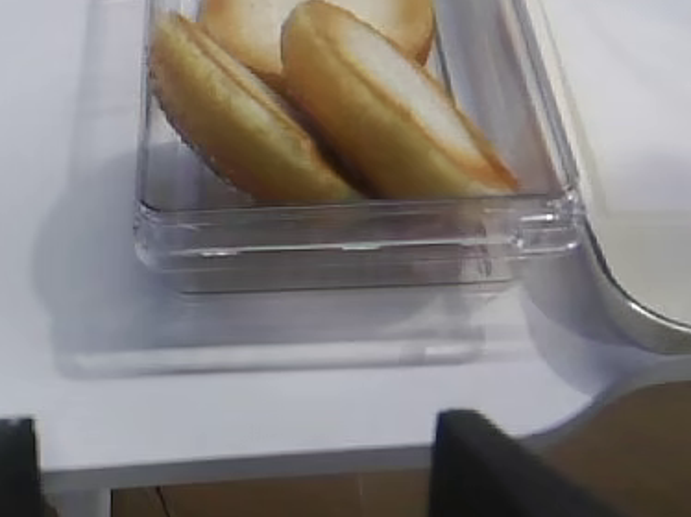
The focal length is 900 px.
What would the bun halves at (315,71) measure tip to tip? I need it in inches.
3.2 in
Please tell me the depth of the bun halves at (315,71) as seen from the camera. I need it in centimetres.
28.7 cm
